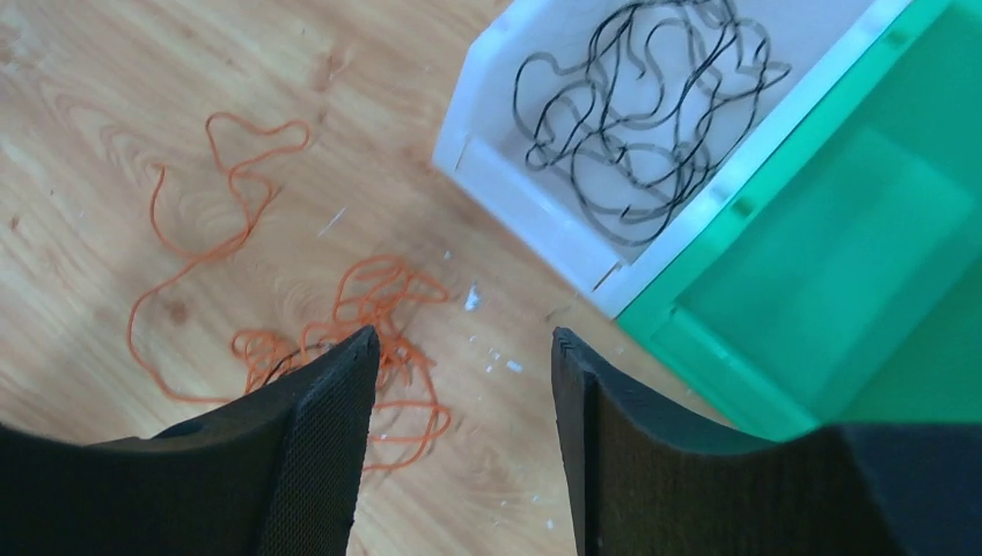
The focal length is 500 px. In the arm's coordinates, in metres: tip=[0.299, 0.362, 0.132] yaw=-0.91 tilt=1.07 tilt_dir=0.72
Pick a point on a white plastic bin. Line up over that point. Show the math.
White plastic bin: at (529, 196)
Spot straight below the gripper: (499, 356)
Error right in the image ≈ 0.018 m
Error up in the image ≈ 0.071 m
Image right, in the arm's axes = (cos(yaw), sin(yaw)) = (cos(-0.91), sin(-0.91)) = (0.614, -0.790)
Image up, in the arm's axes = (-sin(yaw), cos(yaw)) = (0.790, 0.614)
Move = error right × image right + error up × image up = 0.018 × (0.614, -0.790) + 0.071 × (0.790, 0.614) = (0.067, 0.029) m
New position = tip + move = (0.299, 0.362) + (0.067, 0.029) = (0.366, 0.391) m
Distance to move = √(0.067² + 0.029²) = 0.073 m
Lined up before moving (within 0.02 m)? 0.073 ≥ 0.02, so no
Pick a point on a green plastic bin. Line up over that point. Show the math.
Green plastic bin: at (810, 313)
Spot straight below the gripper: (499, 356)
Error right in the image ≈ 0.157 m
Error up in the image ≈ 0.021 m
Image right, in the arm's axes = (cos(yaw), sin(yaw)) = (cos(-0.91), sin(-0.91)) = (0.614, -0.790)
Image up, in the arm's axes = (-sin(yaw), cos(yaw)) = (0.790, 0.614)
Move = error right × image right + error up × image up = 0.157 × (0.614, -0.790) + 0.021 × (0.790, 0.614) = (0.113, -0.111) m
New position = tip + move = (0.299, 0.362) + (0.113, -0.111) = (0.412, 0.251) m
Distance to move = √(0.113² + (-0.111)²) = 0.158 m
Lined up before moving (within 0.02 m)? 0.158 ≥ 0.02, so no
